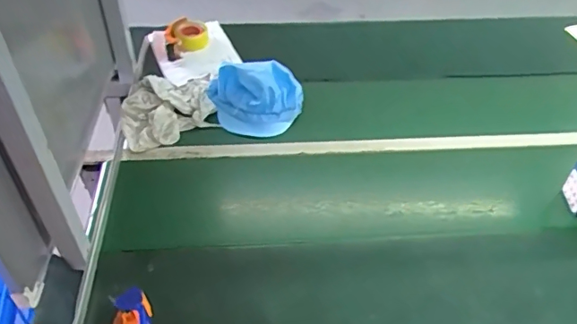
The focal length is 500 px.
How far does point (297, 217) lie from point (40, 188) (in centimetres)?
66.8

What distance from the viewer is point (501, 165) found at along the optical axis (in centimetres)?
130.3

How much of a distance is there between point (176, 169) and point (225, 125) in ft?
0.566

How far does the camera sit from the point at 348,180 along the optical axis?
1.262m

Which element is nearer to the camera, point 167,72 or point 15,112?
point 15,112

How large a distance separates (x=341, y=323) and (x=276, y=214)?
0.506 m

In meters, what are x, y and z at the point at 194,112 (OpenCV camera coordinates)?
(-0.236, -0.126, 1.274)

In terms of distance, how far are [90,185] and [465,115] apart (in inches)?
44.53

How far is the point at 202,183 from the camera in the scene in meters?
1.261

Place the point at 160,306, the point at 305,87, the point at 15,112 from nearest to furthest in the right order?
the point at 15,112 < the point at 160,306 < the point at 305,87

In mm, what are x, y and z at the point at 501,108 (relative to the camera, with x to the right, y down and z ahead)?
(668, -167, 1584)

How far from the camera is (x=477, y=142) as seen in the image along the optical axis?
4.127 ft

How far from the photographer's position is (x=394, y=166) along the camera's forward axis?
4.111 ft

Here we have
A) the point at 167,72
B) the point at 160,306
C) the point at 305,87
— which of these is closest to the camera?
the point at 160,306

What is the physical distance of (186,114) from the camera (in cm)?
128.7

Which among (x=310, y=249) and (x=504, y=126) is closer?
(x=310, y=249)

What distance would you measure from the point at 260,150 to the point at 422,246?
0.442m

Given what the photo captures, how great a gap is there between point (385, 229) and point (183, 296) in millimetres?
404

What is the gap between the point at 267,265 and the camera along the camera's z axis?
0.947 meters

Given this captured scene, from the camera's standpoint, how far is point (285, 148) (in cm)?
120.2

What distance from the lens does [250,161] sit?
122.0cm

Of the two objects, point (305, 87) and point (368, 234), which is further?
point (305, 87)

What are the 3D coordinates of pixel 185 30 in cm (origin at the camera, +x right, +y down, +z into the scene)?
(-33.5, -42.9, 164.8)
